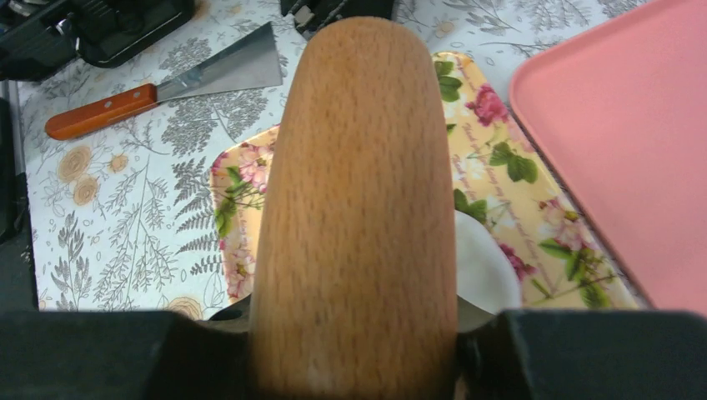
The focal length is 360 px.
I'm trying to figure out if the floral tray located at (x=508, y=195) or the wooden handle located at (x=97, y=116) is closer to the camera. Which?
Answer: The floral tray
The wooden handle located at (x=97, y=116): how long?
Answer: 4.5 in
For a 2 in opening, is the wooden handle located at (x=97, y=116) narrow enough?
Answer: Yes
